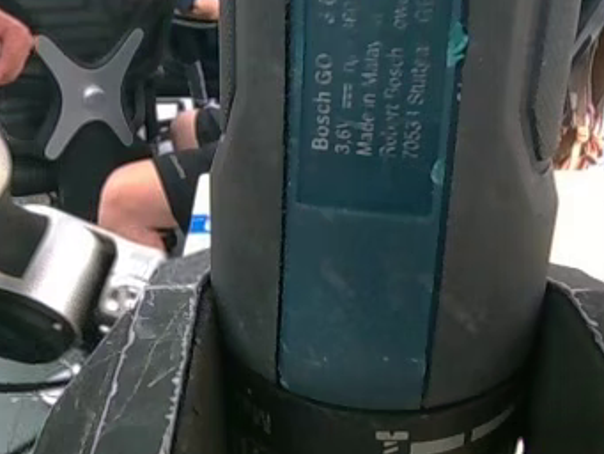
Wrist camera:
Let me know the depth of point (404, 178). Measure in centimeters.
6.4 centimeters
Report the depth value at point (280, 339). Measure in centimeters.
7.3 centimeters
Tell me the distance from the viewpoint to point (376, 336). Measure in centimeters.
7.0 centimeters
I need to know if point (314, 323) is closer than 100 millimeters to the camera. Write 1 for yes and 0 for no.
1
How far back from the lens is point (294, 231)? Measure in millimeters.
68 millimeters
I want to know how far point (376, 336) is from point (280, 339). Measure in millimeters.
10 millimeters
